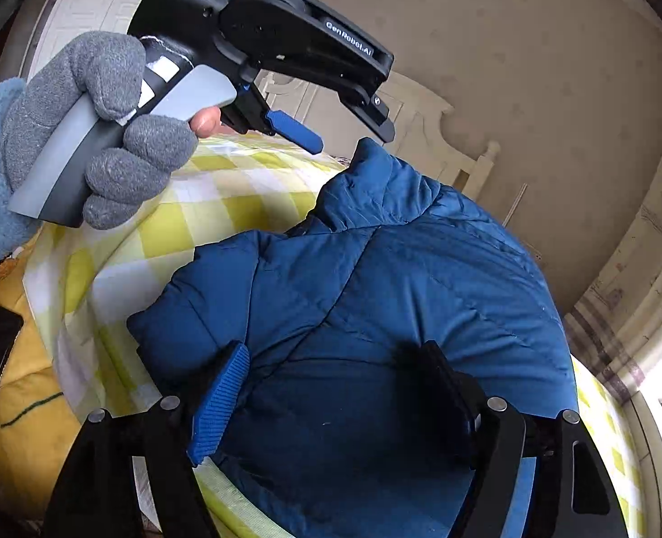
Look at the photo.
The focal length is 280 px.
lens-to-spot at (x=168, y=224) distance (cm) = 23.2
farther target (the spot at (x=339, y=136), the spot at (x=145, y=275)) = spot at (x=339, y=136)
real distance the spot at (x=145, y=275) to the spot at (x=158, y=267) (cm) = 1.5
